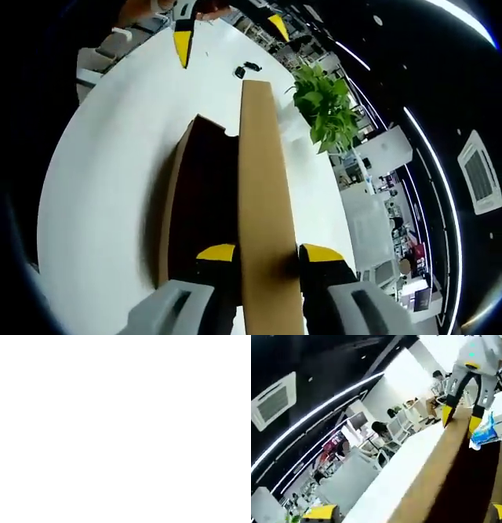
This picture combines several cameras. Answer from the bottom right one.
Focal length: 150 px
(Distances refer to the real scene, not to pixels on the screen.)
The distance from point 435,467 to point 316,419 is 14.8 ft.
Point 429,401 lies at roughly 11.5 ft from the camera.
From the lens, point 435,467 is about 0.7 ft away.
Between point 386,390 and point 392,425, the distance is 8.5 ft.
